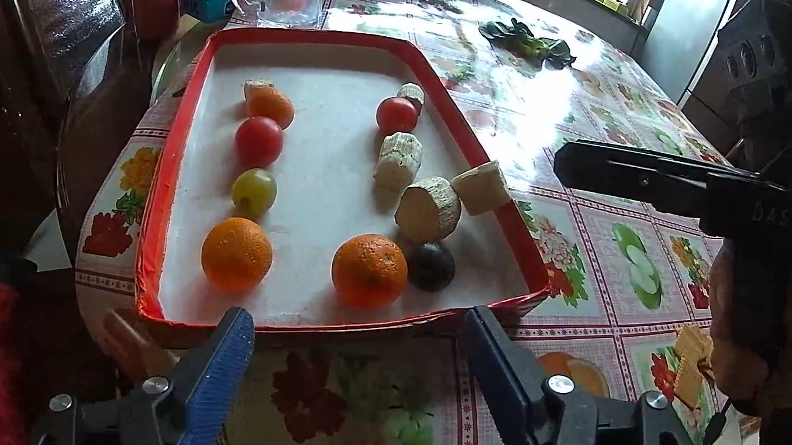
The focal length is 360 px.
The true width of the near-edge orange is 0.036 meters.
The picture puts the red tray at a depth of 0.188 meters.
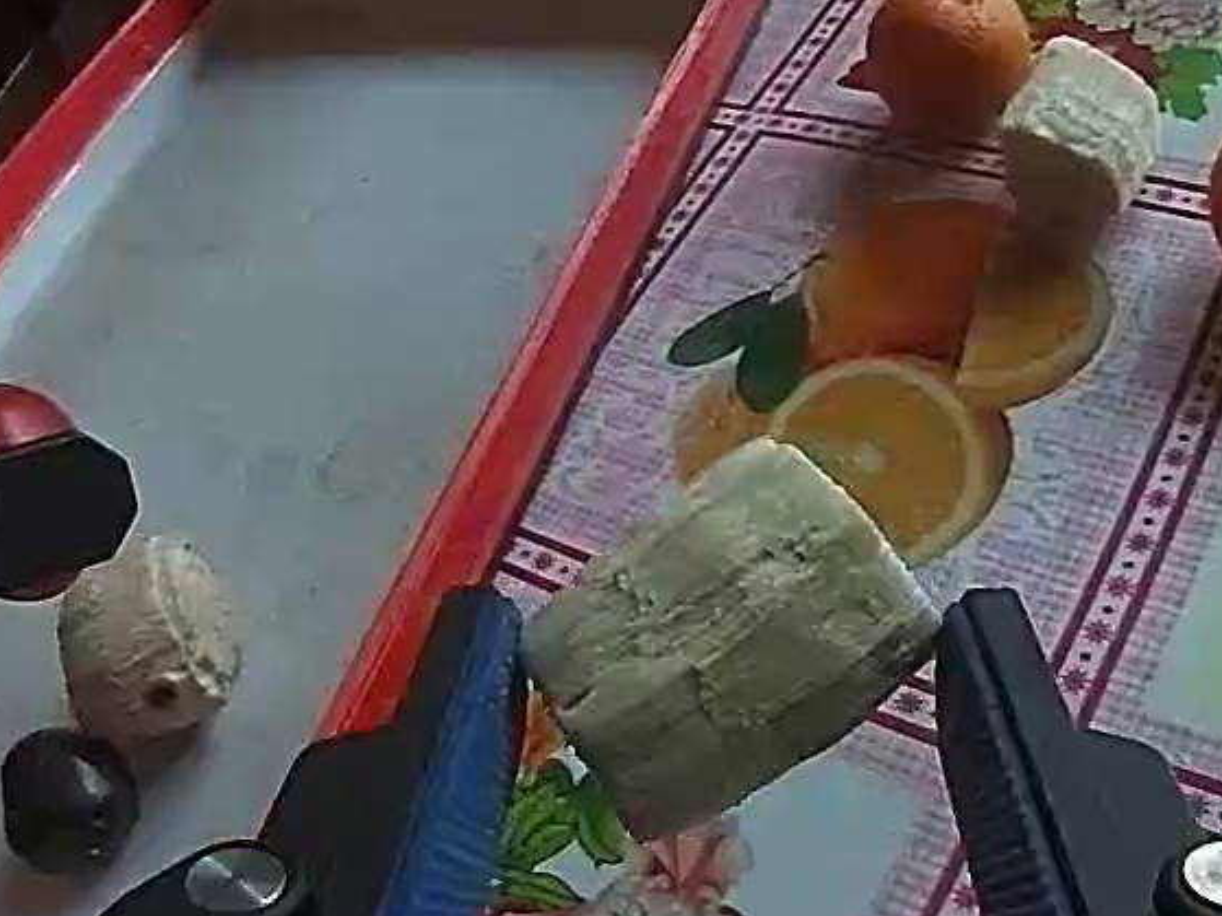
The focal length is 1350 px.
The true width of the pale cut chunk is 0.034 meters.
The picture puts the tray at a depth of 0.299 meters.
